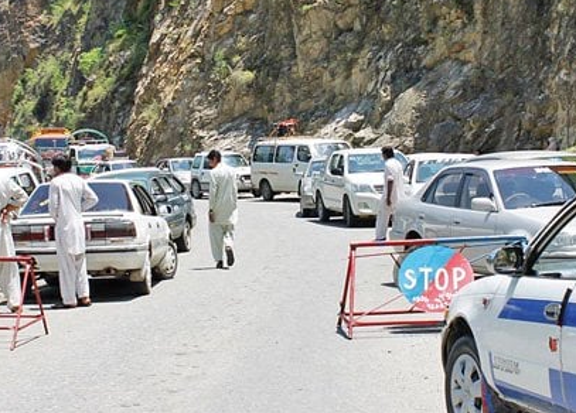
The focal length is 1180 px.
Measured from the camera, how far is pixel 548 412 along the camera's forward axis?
646 cm

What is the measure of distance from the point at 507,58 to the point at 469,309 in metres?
29.5

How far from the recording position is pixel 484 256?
42.2ft

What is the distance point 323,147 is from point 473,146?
4645 mm

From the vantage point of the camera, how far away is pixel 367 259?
19.5 m

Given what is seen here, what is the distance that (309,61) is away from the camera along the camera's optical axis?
45548 millimetres

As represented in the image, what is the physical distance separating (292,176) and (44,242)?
20.5 meters

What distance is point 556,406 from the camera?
20.7ft

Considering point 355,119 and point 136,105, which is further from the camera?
point 136,105

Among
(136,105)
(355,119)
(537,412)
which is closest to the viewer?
(537,412)

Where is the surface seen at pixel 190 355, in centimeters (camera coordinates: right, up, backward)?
(-93, -143, -1126)

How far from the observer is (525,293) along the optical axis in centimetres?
671

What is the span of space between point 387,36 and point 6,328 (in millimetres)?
30981

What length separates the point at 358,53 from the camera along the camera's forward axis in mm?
43291

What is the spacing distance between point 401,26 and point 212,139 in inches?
427

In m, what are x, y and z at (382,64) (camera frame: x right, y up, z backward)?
(3.35, 5.02, -41.49)

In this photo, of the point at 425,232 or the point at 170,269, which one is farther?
the point at 170,269

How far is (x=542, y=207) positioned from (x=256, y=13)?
121ft

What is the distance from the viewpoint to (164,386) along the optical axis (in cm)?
978

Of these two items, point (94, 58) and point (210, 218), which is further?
point (94, 58)

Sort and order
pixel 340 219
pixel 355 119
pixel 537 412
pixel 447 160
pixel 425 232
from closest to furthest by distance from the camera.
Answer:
pixel 537 412, pixel 425 232, pixel 447 160, pixel 340 219, pixel 355 119

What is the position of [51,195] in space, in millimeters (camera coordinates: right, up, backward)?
(-2838, 127, -14197)

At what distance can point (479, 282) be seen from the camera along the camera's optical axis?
24.8 ft
